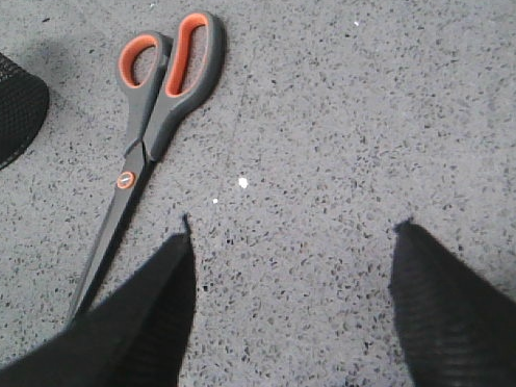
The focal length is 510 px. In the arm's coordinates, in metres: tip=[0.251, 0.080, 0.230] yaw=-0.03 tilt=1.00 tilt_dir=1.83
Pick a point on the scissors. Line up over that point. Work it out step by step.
Scissors: pixel (159, 104)
Spot straight below the gripper: (414, 346)
Gap right in the picture ≈ -0.126 m
Gap up in the picture ≈ 0.143 m
Picture right, in the arm's axes = (cos(yaw), sin(yaw)) = (cos(-0.03), sin(-0.03)) = (1.000, -0.030)
Picture up, in the arm's axes = (-sin(yaw), cos(yaw)) = (0.030, 1.000)
Move = gap right × picture right + gap up × picture up = -0.126 × (1.000, -0.030) + 0.143 × (0.030, 1.000) = (-0.122, 0.147) m
New position = tip + move = (0.251, 0.080) + (-0.122, 0.147) = (0.129, 0.227) m
Distance to move = √((-0.122)² + 0.147²) = 0.191 m
Lined up before moving (within 0.02 m)? 0.191 ≥ 0.02, so no
